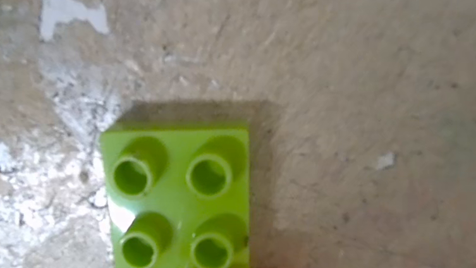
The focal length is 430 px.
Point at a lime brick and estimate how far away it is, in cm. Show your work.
Pixel: (173, 169)
Endpoints: (114, 258), (248, 258)
Size in pixels = 248 − 114 = 134 px
Real size ≈ 2.9 cm
Distance from the camera = focal length × real size ÷ size in pixels = 430 × 2.9 ÷ 134 = 9.3 cm
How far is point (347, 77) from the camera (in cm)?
9.0
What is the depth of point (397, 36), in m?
0.086
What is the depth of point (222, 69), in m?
0.092
